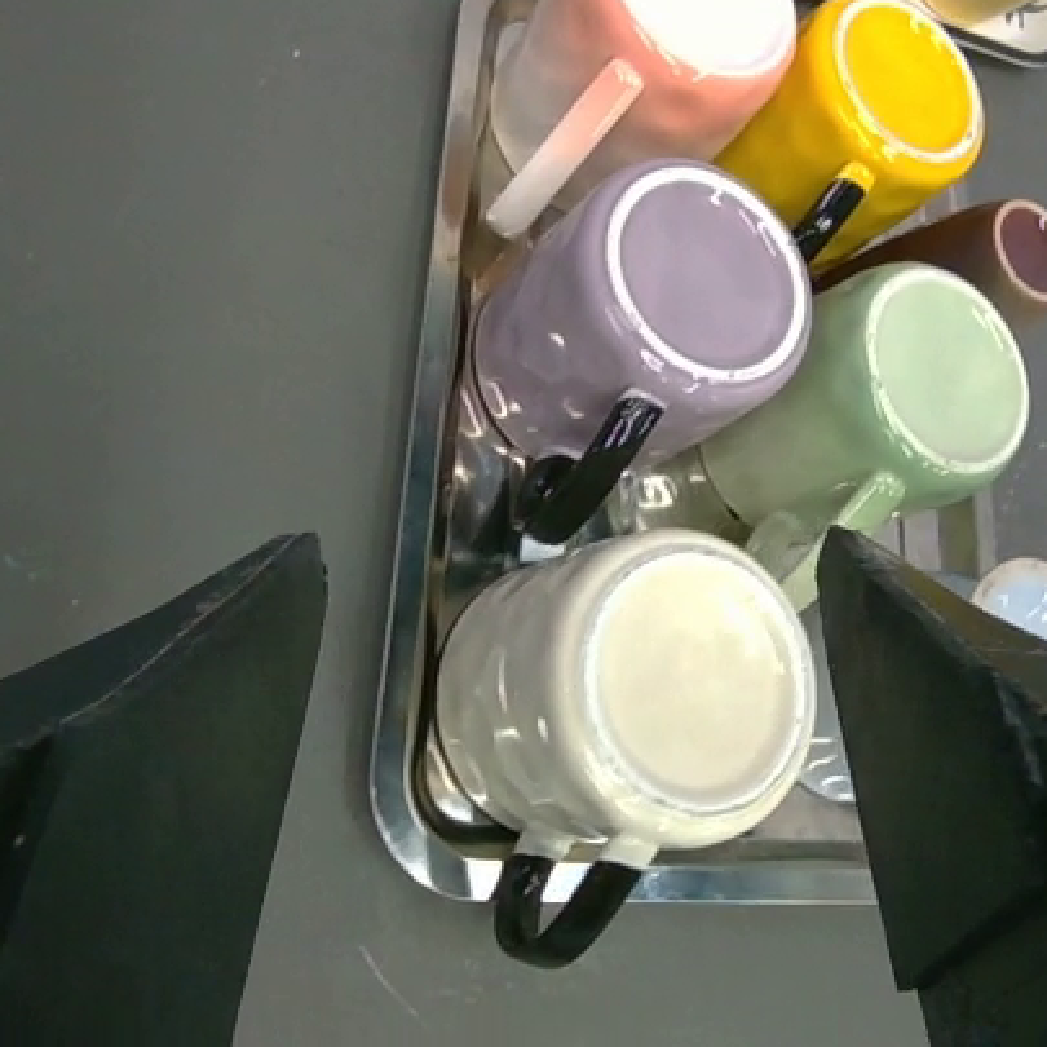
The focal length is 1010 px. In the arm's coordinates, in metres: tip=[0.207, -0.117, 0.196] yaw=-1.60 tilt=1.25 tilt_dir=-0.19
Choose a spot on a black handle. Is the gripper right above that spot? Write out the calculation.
Black handle: pixel (593, 903)
Spot straight below the gripper: (311, 674)
Offset right in the image ≈ 0.064 m
Offset up in the image ≈ -0.060 m
Image right, in the arm's axes = (cos(yaw), sin(yaw)) = (cos(-1.60), sin(-1.60)) = (-0.029, -1.000)
Image up, in the arm's axes = (-sin(yaw), cos(yaw)) = (1.000, -0.029)
Move = offset right · image right + offset up · image up = 0.064 · (-0.029, -1.000) + (-0.060) · (1.000, -0.029) = (-0.062, -0.062) m
New position = tip + move = (0.207, -0.117) + (-0.062, -0.062) = (0.145, -0.179) m
Length of the move = √((-0.062)² + (-0.062)²) = 0.088 m
Lined up (within 0.02 m)? 0.088 ≥ 0.02, so no
